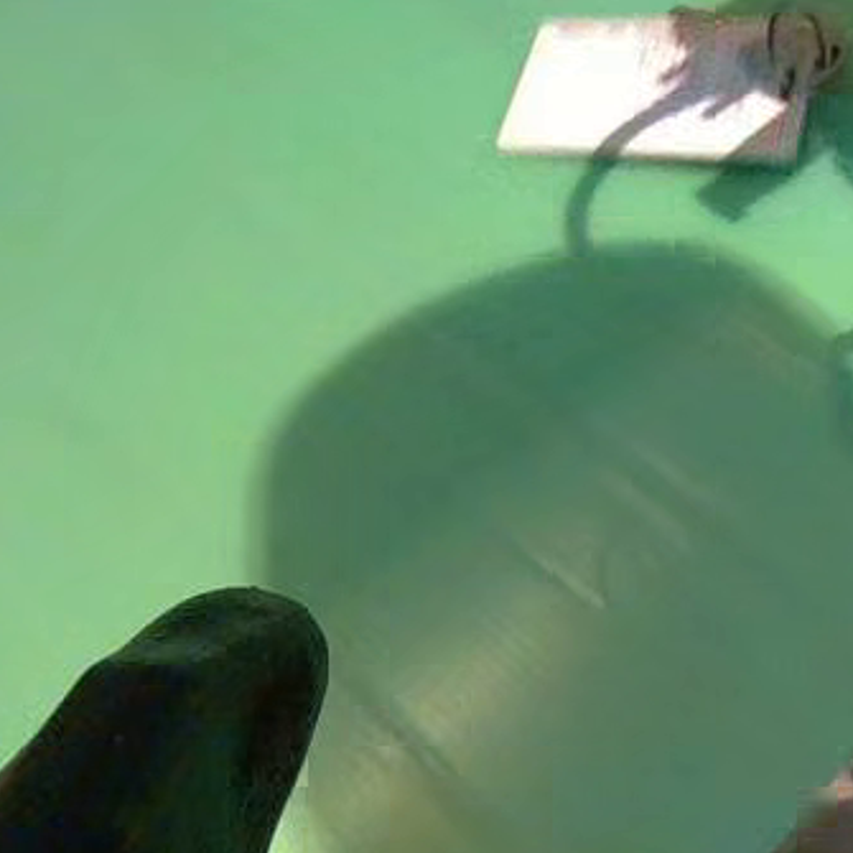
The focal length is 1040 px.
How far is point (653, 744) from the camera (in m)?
0.21
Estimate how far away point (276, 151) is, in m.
0.30
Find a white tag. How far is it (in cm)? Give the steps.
Pixel: (686, 85)
Edges: (520, 78), (808, 92)
Apparent span = sqrt((808 - 520)^2 + (92 - 78)^2) = 288 px
Physical span ≈ 8.1 cm
Depth = focal length * physical span / apparent span = 1040 * 8.1 / 288 = 29.2 cm
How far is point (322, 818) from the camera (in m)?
0.21
